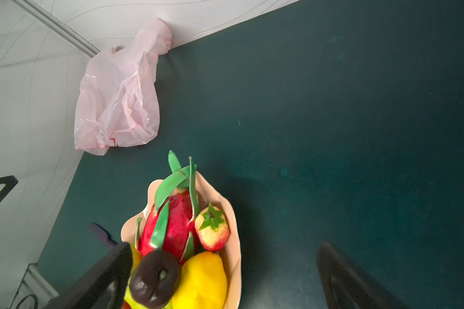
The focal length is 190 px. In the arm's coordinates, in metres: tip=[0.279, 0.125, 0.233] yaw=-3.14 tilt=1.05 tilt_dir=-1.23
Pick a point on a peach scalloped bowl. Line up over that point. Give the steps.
Peach scalloped bowl: pixel (231, 252)
Where the gripper would land: (298, 252)
Offset right in the image ≈ -0.084 m
Offset up in the image ≈ 0.000 m
Image right, in the arm's axes = (cos(yaw), sin(yaw)) = (cos(-3.14), sin(-3.14)) = (-1.000, -0.002)
Image up, in the arm's axes = (-sin(yaw), cos(yaw)) = (0.002, -1.000)
Move = offset right · image right + offset up · image up = -0.084 · (-1.000, -0.002) + 0.000 · (0.002, -1.000) = (0.084, 0.000) m
New position = tip + move = (0.279, 0.125) + (0.084, 0.000) = (0.363, 0.125) m
Length of the move = √(0.084² + 0.000²) = 0.084 m
Lined up already (within 0.02 m)? 0.084 ≥ 0.02, so no
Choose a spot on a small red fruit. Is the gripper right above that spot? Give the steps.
Small red fruit: pixel (212, 229)
Where the gripper would land: (298, 252)
Offset right in the image ≈ -0.097 m
Offset up in the image ≈ 0.028 m
Image right, in the arm's axes = (cos(yaw), sin(yaw)) = (cos(-3.14), sin(-3.14)) = (-1.000, -0.002)
Image up, in the arm's axes = (-sin(yaw), cos(yaw)) = (0.002, -1.000)
Move = offset right · image right + offset up · image up = -0.097 · (-1.000, -0.002) + 0.028 · (0.002, -1.000) = (0.097, -0.028) m
New position = tip + move = (0.279, 0.125) + (0.097, -0.028) = (0.376, 0.097) m
Length of the move = √(0.097² + (-0.028)²) = 0.101 m
Lined up (within 0.02 m)? 0.101 ≥ 0.02, so no
